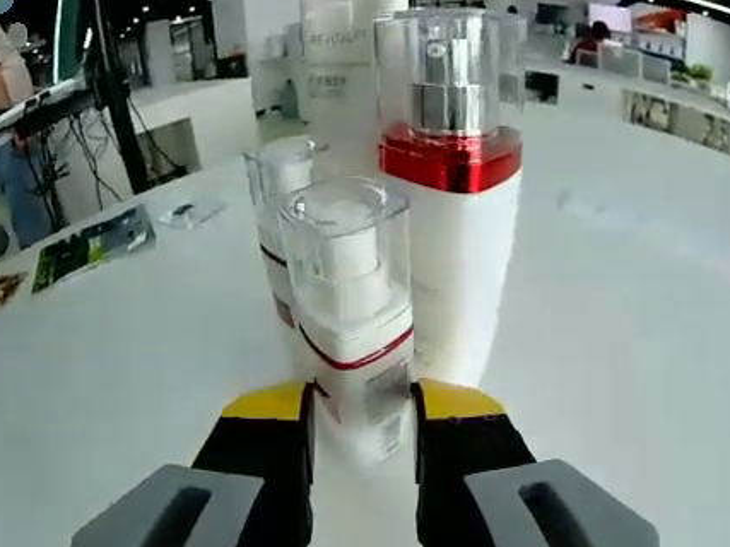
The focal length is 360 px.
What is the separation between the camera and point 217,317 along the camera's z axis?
0.762 feet

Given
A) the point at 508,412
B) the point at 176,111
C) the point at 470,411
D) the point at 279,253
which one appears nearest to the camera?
the point at 470,411

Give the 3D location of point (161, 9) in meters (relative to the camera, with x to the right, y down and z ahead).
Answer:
(-2.996, -3.698, 3.552)

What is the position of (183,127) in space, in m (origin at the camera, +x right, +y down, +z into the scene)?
(-0.990, -0.765, 1.666)

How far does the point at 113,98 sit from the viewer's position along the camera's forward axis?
495mm

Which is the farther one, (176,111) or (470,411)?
(176,111)

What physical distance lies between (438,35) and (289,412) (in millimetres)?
108

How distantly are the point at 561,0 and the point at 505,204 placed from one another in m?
5.593

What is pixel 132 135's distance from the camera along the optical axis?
1.863ft

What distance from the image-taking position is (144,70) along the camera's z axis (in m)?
3.847

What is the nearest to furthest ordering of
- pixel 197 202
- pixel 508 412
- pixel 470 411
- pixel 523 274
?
pixel 470 411
pixel 508 412
pixel 523 274
pixel 197 202

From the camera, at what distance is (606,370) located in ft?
0.555

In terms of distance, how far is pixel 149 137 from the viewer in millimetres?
1619

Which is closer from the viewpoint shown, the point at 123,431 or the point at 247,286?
the point at 123,431

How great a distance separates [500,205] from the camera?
96 millimetres

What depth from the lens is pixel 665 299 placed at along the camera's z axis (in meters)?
0.201

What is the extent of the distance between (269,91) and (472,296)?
453.9 cm

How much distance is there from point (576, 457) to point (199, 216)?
1.275ft

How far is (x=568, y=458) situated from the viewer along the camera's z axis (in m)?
0.134

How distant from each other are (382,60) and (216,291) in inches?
8.36

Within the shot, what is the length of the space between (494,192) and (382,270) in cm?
3.8

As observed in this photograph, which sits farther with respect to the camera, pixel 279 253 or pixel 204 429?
pixel 204 429

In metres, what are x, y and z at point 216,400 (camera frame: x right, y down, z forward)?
(-0.080, 0.072, 0.177)
